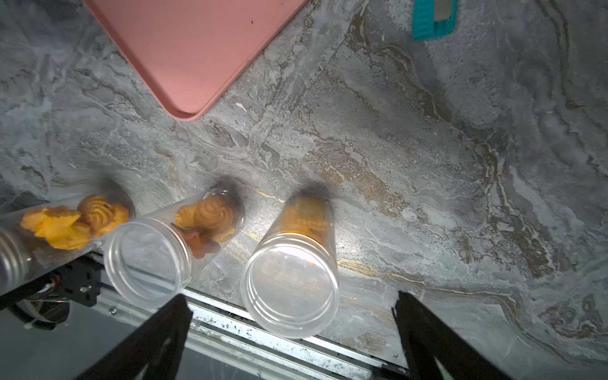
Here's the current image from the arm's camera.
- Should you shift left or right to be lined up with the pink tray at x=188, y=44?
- I'd say left.
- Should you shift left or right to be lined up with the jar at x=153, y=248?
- I'd say left.
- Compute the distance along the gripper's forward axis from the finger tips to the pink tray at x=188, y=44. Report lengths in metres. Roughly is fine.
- 0.22 metres.
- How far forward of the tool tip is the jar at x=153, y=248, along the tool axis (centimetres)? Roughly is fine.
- Around 5 centimetres to go.
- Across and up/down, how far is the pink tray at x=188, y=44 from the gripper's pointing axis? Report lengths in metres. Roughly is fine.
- Move the gripper 0.12 metres left and 0.11 metres up.
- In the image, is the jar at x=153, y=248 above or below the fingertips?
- In the image, the jar at x=153, y=248 is above the fingertips.
